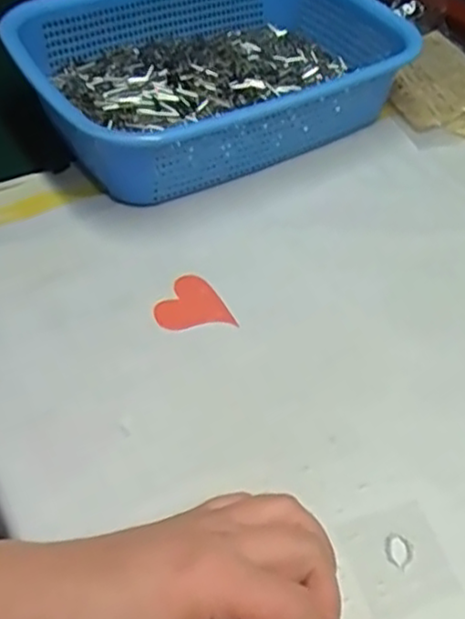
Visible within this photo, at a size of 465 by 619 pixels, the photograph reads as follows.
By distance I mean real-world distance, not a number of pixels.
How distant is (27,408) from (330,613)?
0.188m

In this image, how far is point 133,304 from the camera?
0.422m

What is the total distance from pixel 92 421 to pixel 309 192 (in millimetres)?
222

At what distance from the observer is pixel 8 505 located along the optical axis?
1.139 feet

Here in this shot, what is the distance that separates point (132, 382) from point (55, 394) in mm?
41

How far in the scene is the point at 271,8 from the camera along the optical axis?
59.7 cm

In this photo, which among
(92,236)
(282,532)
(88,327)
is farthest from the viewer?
(92,236)

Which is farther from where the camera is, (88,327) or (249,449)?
(88,327)

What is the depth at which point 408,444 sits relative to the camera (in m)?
0.361

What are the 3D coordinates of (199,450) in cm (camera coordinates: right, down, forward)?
(-1.7, 7.1, 35.9)

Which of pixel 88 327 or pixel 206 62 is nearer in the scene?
pixel 88 327

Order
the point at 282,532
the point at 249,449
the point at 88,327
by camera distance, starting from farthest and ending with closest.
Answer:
the point at 88,327, the point at 249,449, the point at 282,532

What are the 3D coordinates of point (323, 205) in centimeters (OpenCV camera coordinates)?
(6.4, -7.3, 47.4)

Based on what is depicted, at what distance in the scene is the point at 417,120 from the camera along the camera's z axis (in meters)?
0.552

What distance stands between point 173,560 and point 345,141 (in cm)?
36.4

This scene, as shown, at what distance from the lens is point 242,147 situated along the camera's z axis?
0.468 meters

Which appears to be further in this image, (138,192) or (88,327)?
(138,192)

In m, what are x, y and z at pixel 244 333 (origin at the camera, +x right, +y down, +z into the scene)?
(0.007, 0.014, 0.407)

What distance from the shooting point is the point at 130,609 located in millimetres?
261

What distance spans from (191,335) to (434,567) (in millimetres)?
181

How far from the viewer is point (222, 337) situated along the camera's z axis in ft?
1.334

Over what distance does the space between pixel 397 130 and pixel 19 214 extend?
0.295 metres

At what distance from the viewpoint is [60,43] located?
566 mm
